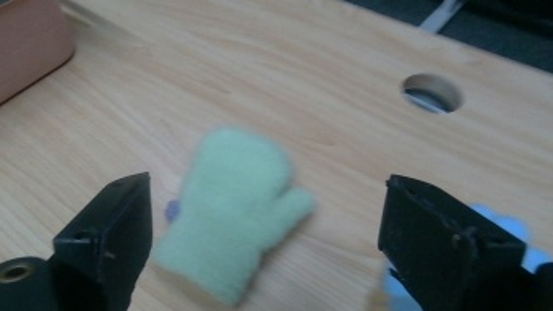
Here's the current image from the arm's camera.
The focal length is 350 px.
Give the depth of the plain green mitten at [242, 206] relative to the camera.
approximately 21.7 cm

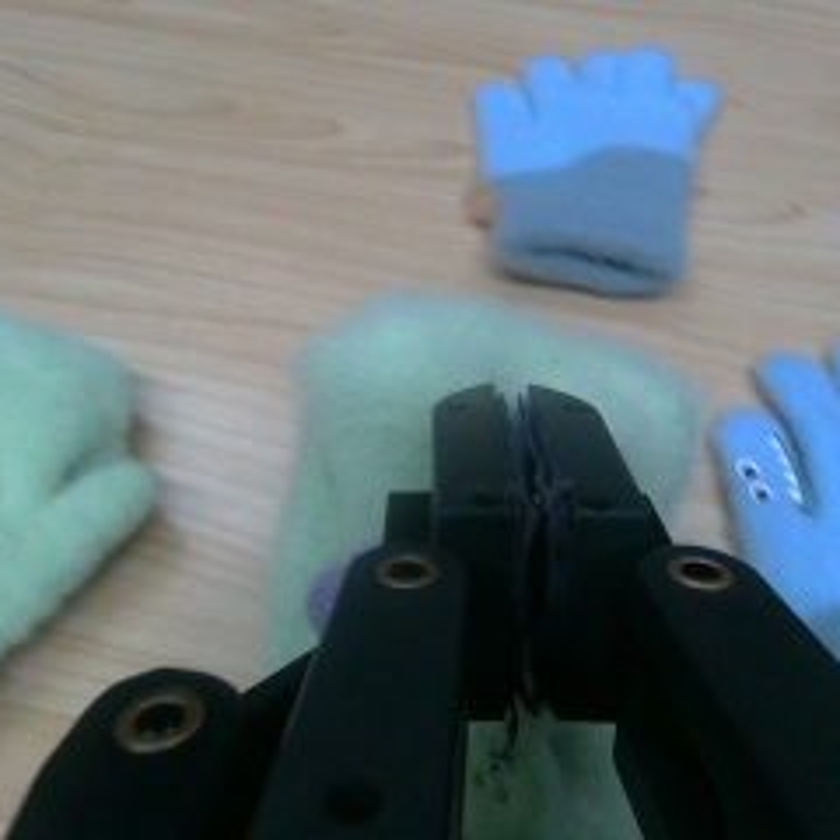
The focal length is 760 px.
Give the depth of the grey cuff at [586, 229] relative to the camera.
approximately 22.4 cm

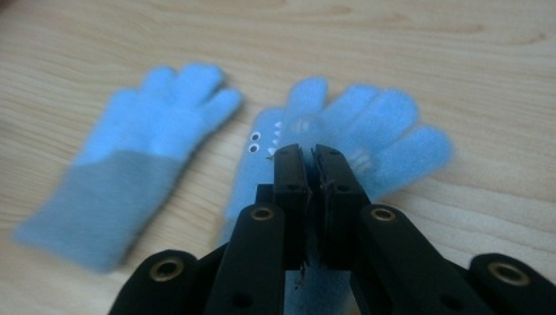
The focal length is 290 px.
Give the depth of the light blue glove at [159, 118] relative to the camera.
approximately 16.3 cm

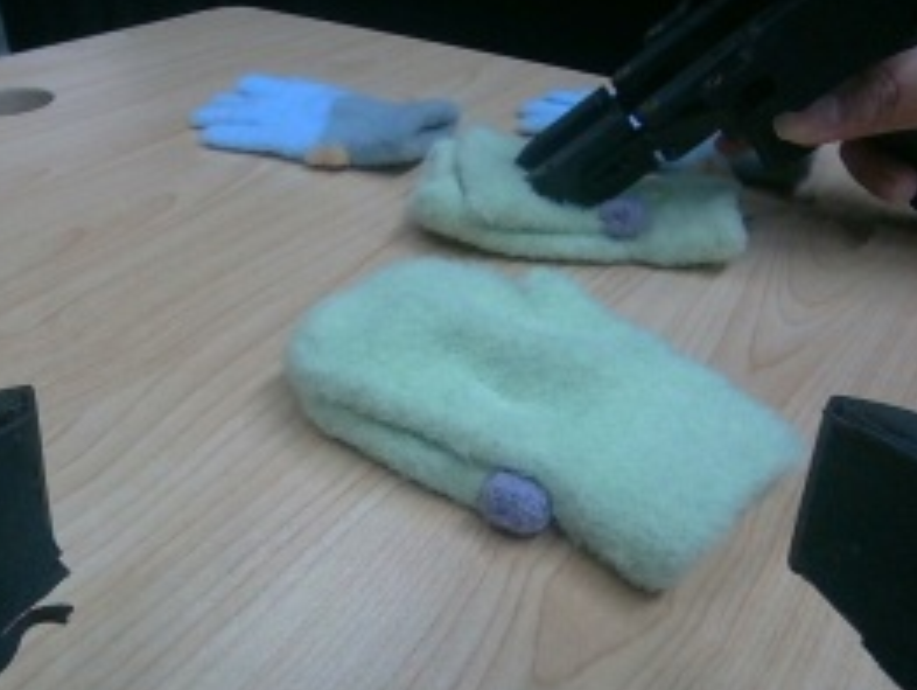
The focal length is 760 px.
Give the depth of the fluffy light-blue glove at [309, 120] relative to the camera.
approximately 35.4 cm

